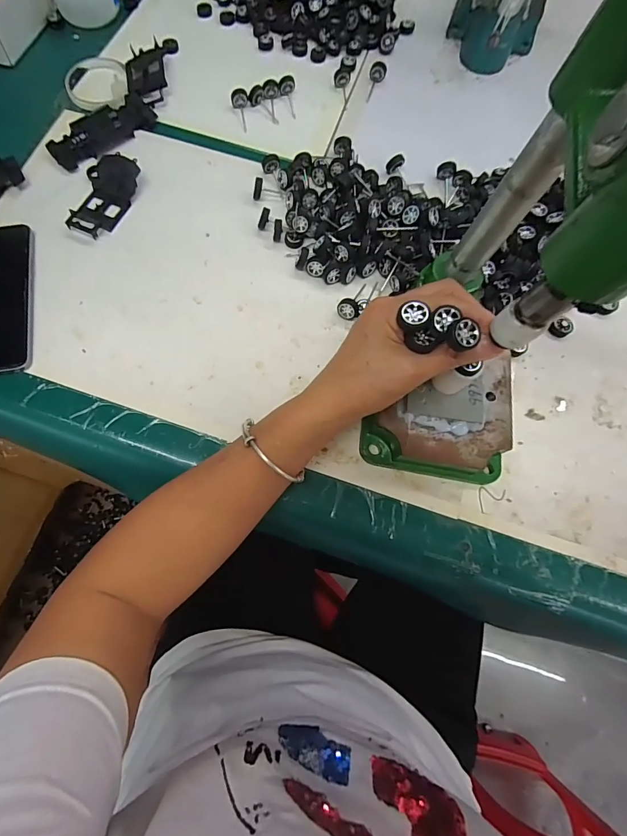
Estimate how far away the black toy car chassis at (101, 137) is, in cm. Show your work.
Endpoints: (52, 157), (149, 105)
Actual size ≈ 12.5 cm
Size in pixels = √((149 - 52)² + (157 - 105)²) = 110 px
Focal length ≈ 390 px
Depth = focal length · actual size / size in pixels = 390 · 12.5 / 110 = 44.3 cm
